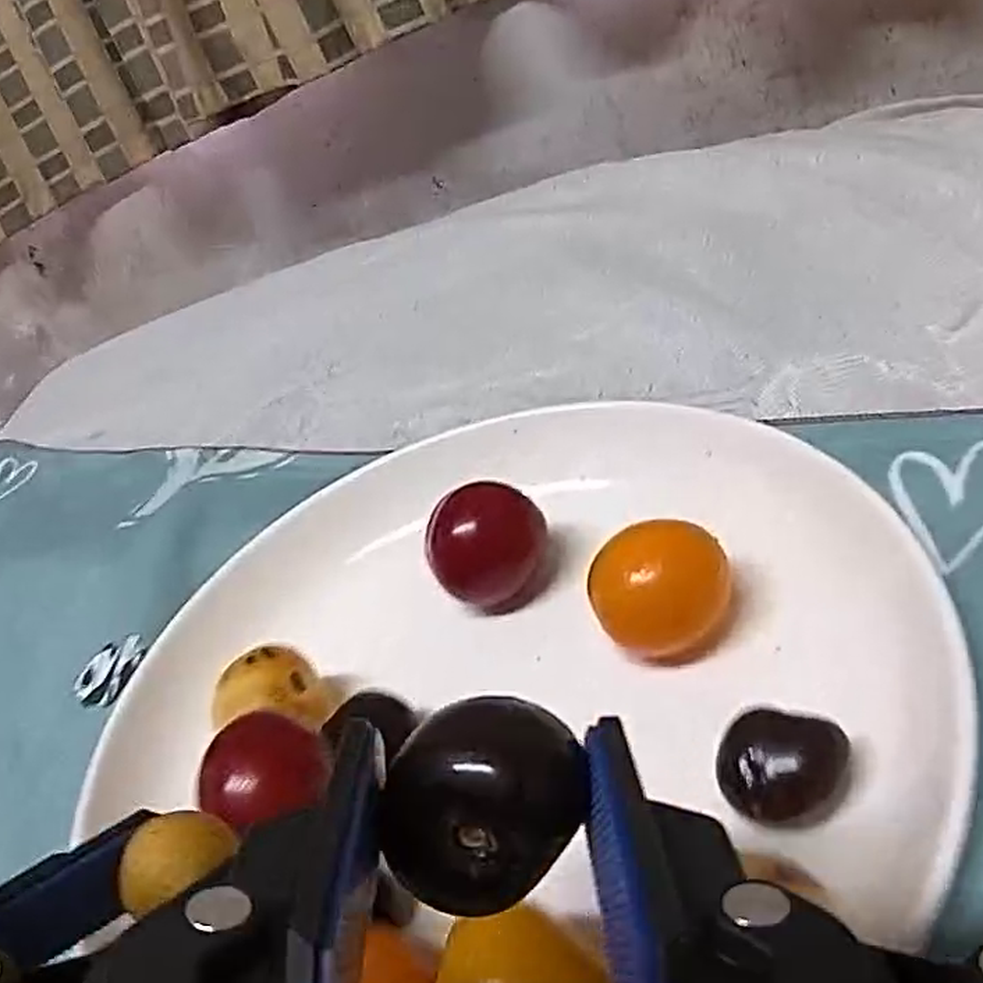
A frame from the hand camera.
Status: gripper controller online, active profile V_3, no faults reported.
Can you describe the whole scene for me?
A gripper with blue-lined fingers is working over a round white plate that holds small fruits in several colours. The plate rests on a teal cloth with white heart designs. Behind it are a pale cloth and a patterned fabric.
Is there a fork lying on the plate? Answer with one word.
No
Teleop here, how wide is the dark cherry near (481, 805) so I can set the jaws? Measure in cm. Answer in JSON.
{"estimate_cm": 2.6}
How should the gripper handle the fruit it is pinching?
Hold it gently with light, even pressure so it doesn't get crushed or slip out.
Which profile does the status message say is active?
Profile V_3
